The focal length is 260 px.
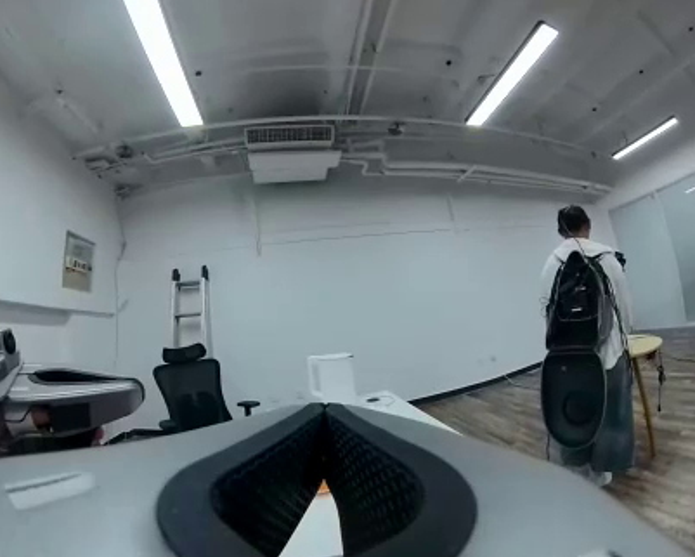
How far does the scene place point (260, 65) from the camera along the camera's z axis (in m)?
1.794

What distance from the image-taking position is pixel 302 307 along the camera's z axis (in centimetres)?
269.4

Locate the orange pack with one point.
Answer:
(323, 488)

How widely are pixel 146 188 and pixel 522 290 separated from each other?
4941mm

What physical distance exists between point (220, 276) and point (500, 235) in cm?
351.3

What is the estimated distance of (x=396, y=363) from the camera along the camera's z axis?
276.3cm

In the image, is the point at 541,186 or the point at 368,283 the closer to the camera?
the point at 368,283

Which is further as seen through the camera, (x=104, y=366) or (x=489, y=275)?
(x=489, y=275)

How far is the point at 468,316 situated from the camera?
2994 millimetres

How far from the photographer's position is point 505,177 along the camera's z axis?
303.1 cm

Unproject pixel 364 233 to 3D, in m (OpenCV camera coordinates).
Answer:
(0.199, -0.513, 2.948)

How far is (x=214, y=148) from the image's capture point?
2.302 meters

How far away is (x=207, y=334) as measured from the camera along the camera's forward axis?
2378 millimetres

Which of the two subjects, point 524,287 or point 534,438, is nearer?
point 534,438

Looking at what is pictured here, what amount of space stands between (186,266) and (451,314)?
3039 millimetres

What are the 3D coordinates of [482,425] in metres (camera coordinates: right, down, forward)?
(1.181, 1.266, 1.966)

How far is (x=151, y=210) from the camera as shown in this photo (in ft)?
8.316

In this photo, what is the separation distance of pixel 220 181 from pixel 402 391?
3.151 meters
